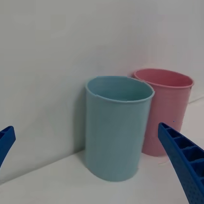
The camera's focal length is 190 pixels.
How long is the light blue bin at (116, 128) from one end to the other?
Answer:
Approximately 26.8 cm.
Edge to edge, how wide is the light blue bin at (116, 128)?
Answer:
Approximately 14.5 cm.
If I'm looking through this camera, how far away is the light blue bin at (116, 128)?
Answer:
Approximately 41.2 cm.
